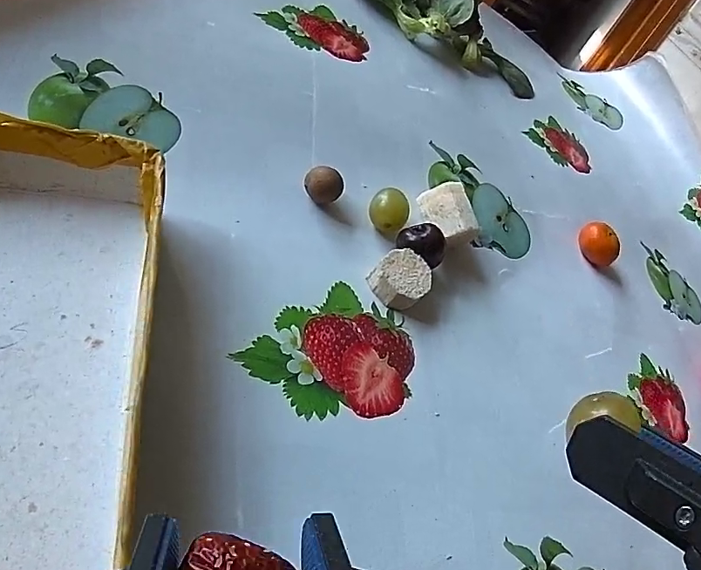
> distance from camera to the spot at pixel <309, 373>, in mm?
239
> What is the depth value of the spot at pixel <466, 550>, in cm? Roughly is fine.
21
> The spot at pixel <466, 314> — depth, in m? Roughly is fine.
0.31
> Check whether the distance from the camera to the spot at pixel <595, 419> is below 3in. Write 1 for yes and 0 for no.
0
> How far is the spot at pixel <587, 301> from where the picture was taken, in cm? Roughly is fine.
37
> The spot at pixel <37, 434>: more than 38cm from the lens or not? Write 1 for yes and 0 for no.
0
